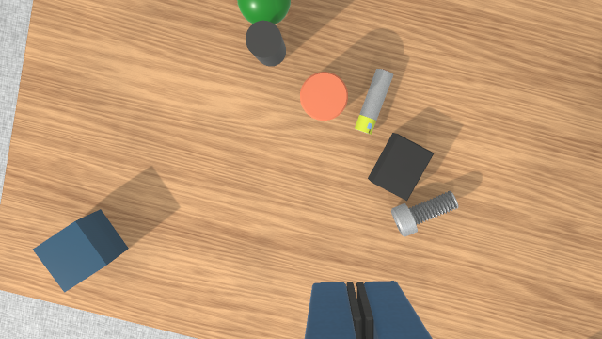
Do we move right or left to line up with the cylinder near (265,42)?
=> left
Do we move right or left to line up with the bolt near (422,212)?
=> right
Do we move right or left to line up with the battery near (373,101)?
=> right
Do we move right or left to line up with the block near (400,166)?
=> right
